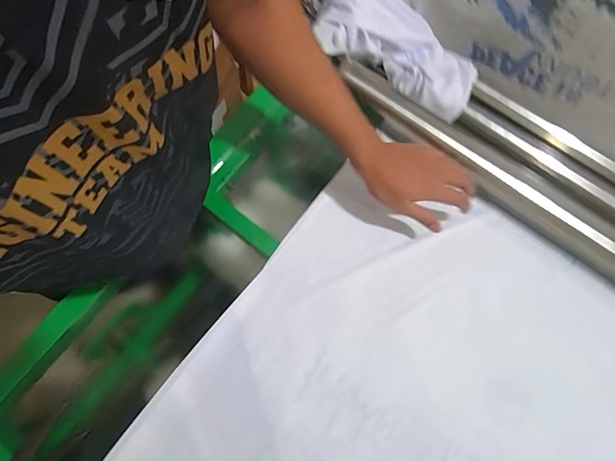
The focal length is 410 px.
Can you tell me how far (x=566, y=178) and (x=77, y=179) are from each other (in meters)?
0.84

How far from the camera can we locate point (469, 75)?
2.752 ft

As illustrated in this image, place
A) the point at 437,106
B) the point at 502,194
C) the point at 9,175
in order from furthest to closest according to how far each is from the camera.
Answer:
the point at 437,106, the point at 502,194, the point at 9,175

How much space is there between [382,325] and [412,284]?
79mm

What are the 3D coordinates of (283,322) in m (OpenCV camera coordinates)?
(-0.038, 0.136, 0.616)

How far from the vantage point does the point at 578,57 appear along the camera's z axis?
0.87 m

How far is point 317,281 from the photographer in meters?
0.64

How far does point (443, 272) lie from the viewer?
0.65 metres

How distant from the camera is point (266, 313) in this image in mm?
616

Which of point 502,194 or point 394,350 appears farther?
point 502,194

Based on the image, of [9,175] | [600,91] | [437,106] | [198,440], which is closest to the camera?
[9,175]

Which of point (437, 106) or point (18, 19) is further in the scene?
point (437, 106)

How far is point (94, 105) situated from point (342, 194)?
0.46 m

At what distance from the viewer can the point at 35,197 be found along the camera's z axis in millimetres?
250

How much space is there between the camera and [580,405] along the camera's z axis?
0.60 meters

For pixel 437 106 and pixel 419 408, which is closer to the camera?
pixel 419 408

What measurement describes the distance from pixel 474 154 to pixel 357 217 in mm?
228

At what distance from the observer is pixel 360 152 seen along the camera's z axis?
1.764 ft

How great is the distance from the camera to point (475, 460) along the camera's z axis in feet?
1.93

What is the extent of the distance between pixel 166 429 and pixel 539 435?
509mm

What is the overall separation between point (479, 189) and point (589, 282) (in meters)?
0.21

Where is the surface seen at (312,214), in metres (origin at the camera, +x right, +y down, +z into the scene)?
(0.005, -0.027, 0.656)

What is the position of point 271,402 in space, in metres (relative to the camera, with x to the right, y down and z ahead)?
(-0.053, 0.240, 0.586)
